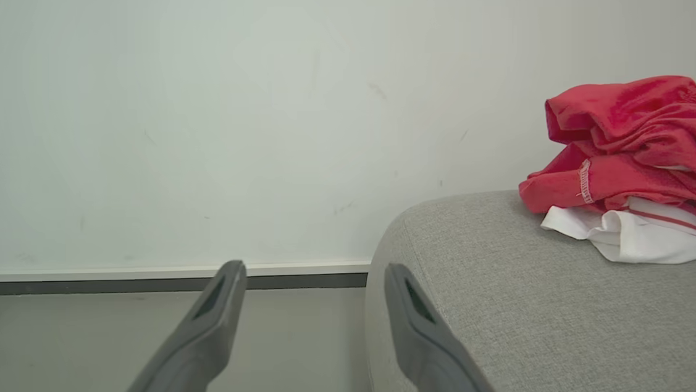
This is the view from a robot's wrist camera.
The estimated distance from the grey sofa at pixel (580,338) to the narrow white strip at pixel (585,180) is 15.1 centimeters.
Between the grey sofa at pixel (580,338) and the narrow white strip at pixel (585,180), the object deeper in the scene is the narrow white strip.
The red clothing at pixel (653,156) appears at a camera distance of 29.4 centimeters.
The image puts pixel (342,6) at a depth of 60.1 centimeters.
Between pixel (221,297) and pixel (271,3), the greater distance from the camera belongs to pixel (271,3).
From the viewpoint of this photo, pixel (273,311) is 75.8 centimeters away.
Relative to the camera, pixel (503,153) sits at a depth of 71.7 centimeters.
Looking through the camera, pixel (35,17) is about 57.2 centimeters away.
